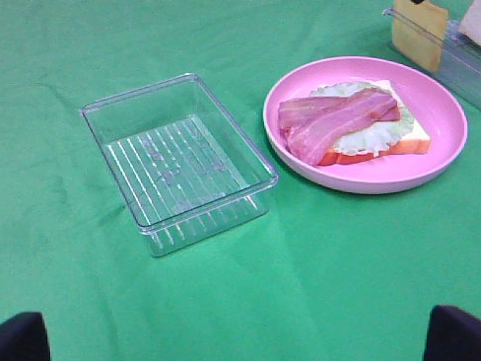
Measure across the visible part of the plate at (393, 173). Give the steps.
Physical size ≈ 20.8 cm
Edge pixels: (264, 125), (466, 125)
Size in the image = 466 - 264 = 202 px
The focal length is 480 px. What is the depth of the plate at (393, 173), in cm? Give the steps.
Distance = focal length × physical size / size in the image = 480 × 20.8 / 202 = 49.4 cm
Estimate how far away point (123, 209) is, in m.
0.48
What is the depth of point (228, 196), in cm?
42.1
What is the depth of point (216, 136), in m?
0.54
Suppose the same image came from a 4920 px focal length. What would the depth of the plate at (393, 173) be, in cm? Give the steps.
Distance = focal length × physical size / size in the image = 4920 × 20.8 / 202 = 506.6 cm
